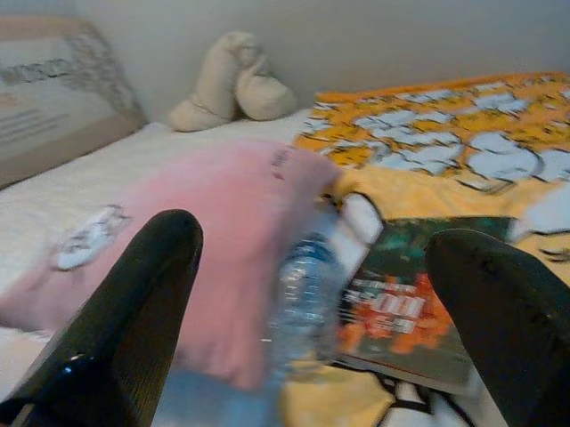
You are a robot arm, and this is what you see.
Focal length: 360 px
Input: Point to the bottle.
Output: (302, 303)
